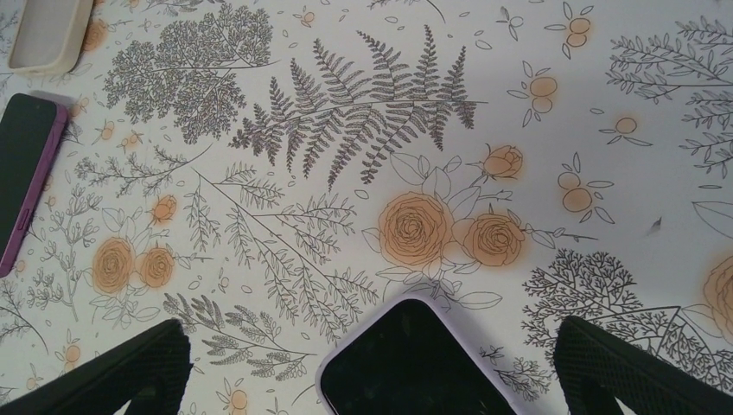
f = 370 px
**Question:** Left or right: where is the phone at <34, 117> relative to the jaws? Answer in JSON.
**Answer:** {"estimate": "left"}

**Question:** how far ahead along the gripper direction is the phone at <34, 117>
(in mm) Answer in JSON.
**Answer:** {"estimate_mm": 227}

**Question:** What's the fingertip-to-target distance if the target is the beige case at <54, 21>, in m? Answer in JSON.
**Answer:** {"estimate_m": 0.426}

